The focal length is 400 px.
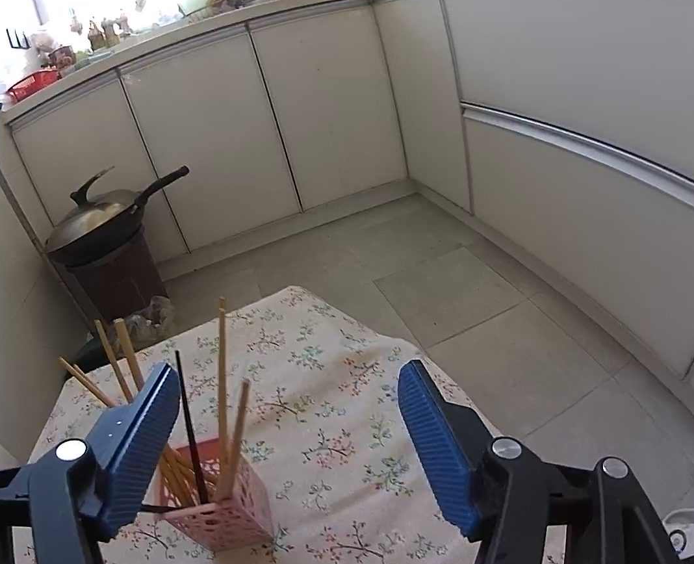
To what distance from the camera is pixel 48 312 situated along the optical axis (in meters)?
0.876

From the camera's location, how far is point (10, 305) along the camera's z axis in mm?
704

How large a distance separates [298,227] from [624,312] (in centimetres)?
104.0

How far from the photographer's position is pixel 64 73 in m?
1.135

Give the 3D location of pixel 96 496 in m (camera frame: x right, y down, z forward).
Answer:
(-0.048, 0.044, 0.060)

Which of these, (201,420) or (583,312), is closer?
(201,420)

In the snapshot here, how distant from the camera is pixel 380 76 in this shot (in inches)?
46.25

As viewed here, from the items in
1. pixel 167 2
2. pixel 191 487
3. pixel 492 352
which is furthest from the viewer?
pixel 167 2

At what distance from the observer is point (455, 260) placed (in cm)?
109.0

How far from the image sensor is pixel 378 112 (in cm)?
123.6

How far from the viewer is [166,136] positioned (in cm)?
103.9

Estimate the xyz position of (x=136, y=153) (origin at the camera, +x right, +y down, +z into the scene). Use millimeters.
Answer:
(-618, -384, 1027)

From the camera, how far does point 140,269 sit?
3.204 feet

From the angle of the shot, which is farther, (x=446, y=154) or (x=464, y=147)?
(x=446, y=154)

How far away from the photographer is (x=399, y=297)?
39.73 inches

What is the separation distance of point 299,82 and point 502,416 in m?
1.040

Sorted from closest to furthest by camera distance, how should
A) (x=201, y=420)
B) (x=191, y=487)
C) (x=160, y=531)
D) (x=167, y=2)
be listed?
(x=191, y=487) < (x=160, y=531) < (x=201, y=420) < (x=167, y=2)

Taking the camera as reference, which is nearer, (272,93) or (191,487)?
(191,487)

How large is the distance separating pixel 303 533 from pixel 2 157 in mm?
1196

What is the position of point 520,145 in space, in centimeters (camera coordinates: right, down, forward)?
(38.1, -28.4, 76.8)

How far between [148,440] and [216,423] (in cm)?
39.2

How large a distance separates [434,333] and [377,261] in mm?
352

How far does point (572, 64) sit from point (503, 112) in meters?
0.253
